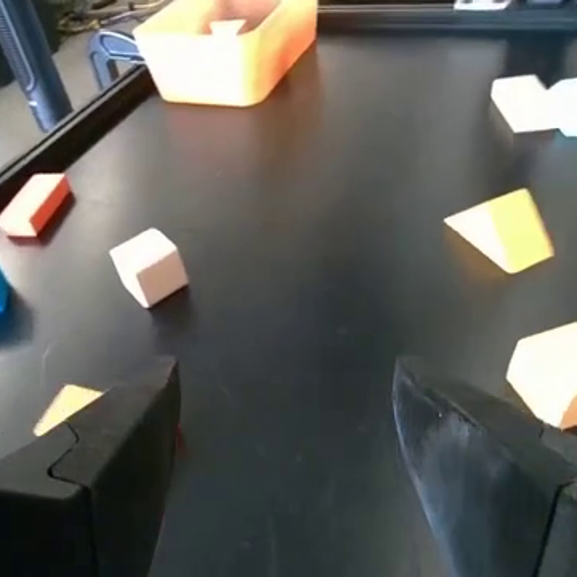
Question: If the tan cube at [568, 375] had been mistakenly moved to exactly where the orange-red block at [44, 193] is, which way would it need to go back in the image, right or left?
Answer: Right

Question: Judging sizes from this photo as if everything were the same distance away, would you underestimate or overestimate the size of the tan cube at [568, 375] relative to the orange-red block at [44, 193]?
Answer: Overestimate

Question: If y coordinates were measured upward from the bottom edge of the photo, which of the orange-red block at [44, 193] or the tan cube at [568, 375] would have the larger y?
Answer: The orange-red block

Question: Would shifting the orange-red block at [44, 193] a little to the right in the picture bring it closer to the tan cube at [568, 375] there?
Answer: Yes

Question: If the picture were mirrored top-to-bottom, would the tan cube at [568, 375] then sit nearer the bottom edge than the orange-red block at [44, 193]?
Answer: No

